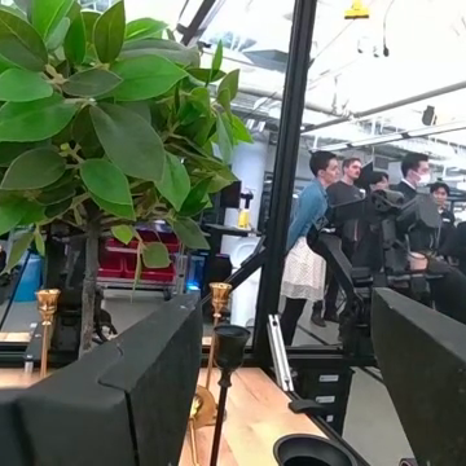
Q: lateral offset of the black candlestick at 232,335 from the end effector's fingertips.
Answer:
2.5 centimeters to the left, more or less.
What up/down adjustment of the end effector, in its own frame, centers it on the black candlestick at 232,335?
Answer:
Move the gripper 12.0 centimeters down.
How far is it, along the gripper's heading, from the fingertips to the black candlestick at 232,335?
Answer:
It's 17.2 centimeters.
